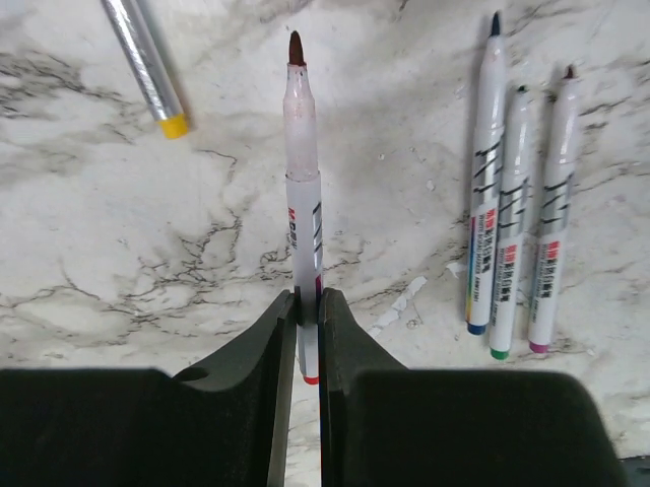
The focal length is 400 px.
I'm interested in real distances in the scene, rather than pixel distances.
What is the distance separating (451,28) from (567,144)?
5.9cm

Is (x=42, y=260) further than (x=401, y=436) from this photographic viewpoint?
Yes

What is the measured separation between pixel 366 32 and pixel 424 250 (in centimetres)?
9.1

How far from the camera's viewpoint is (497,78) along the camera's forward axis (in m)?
0.14

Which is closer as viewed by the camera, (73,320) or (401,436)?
(401,436)

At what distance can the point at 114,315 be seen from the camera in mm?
205

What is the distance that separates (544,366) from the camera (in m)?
0.21

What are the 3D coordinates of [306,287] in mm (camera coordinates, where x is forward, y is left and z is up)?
(131, 7, -13)

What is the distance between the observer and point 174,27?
13.5 cm

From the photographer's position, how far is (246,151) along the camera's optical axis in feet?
0.51

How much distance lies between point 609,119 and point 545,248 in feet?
0.17

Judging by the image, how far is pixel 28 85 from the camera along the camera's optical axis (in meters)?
0.15

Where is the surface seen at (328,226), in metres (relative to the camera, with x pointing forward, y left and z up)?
(0.173, 0.000, 0.010)

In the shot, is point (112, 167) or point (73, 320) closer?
point (112, 167)

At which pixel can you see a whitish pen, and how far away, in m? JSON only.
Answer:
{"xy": [303, 202], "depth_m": 0.112}

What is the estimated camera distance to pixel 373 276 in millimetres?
186

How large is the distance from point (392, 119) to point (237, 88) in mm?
58

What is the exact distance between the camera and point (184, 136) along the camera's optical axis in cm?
15.4
